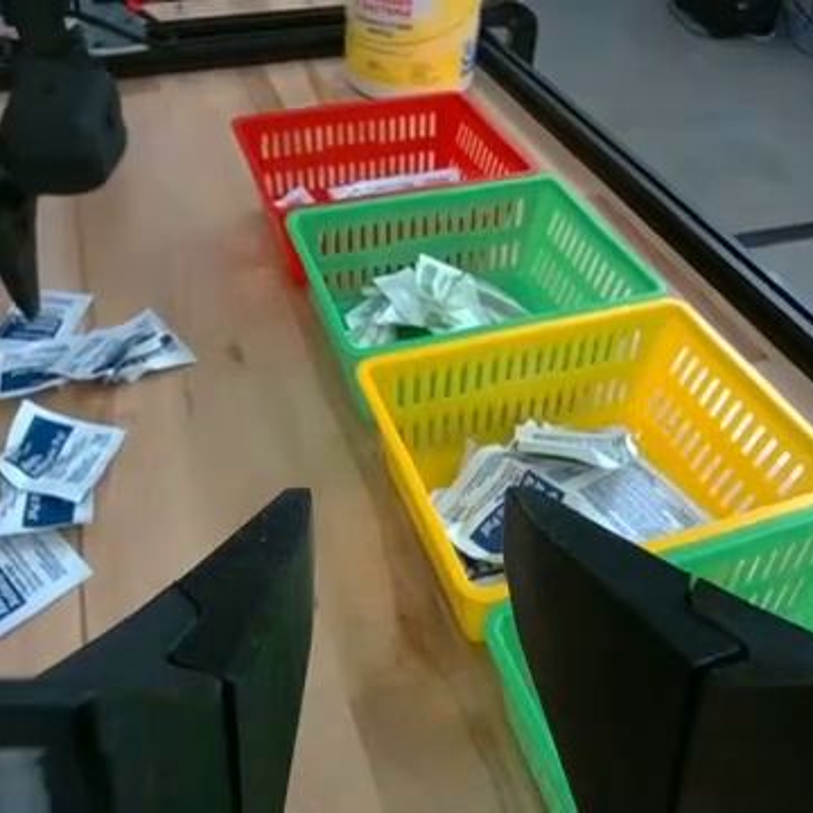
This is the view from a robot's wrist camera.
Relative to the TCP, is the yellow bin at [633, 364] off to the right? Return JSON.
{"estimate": true}

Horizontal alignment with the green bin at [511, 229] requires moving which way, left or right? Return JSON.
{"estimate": "right"}

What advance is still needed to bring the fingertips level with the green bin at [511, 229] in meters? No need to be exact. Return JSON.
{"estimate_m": 0.32}

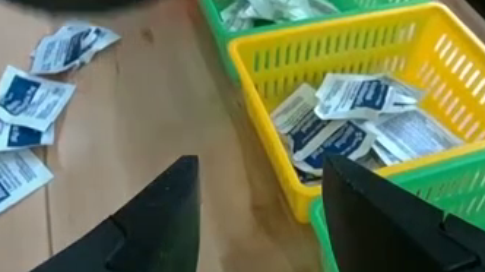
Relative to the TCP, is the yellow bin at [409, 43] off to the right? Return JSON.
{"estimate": true}

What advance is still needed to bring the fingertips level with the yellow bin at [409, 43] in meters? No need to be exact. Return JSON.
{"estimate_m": 0.23}

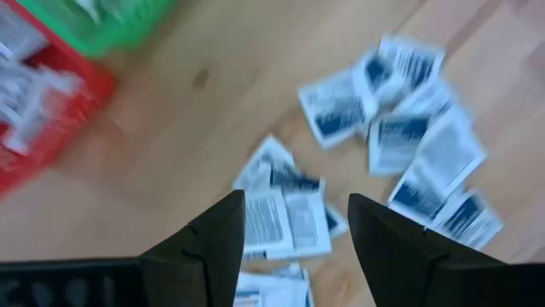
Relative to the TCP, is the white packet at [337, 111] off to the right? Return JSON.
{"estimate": true}

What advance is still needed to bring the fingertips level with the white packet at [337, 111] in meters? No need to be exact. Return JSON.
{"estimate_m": 0.11}

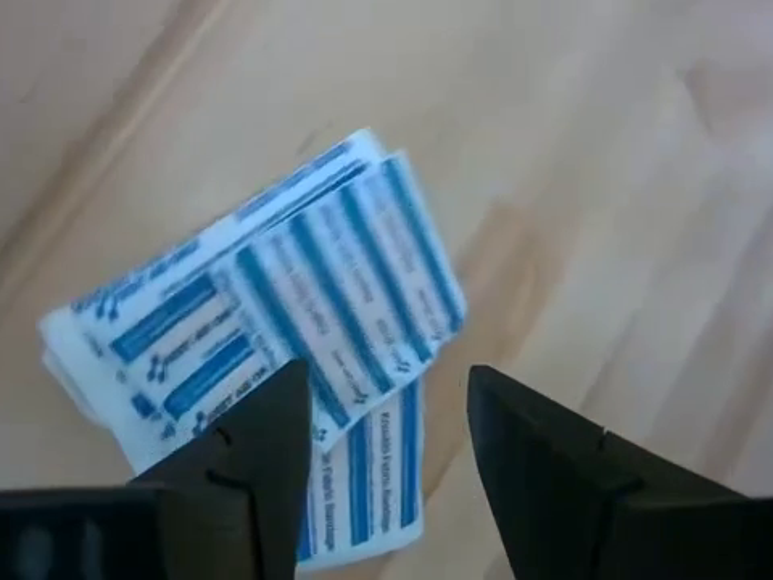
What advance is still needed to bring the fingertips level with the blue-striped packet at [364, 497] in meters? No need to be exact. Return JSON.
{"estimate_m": 0.03}

